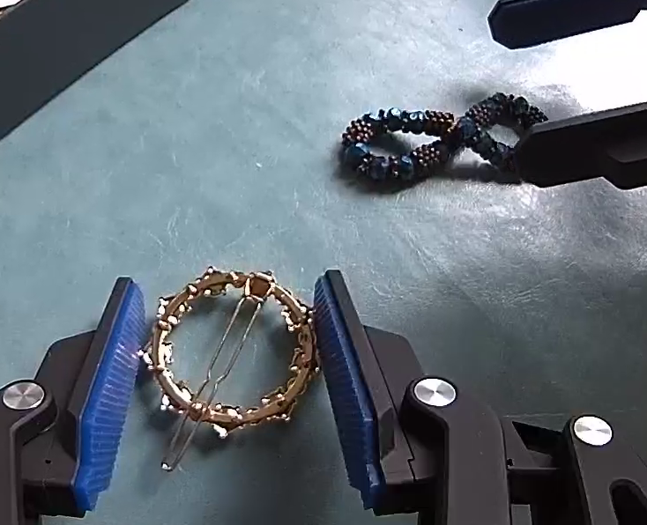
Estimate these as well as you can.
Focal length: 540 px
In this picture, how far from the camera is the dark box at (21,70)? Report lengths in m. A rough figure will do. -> Roughly 0.13m
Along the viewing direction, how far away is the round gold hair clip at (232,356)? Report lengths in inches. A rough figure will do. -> Roughly 5in
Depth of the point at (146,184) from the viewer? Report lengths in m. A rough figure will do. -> Roughly 0.14m
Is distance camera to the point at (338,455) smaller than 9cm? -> Nope
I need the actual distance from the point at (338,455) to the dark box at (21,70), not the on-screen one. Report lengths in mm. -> Roughly 136mm
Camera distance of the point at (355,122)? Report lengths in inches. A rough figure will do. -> Roughly 6in
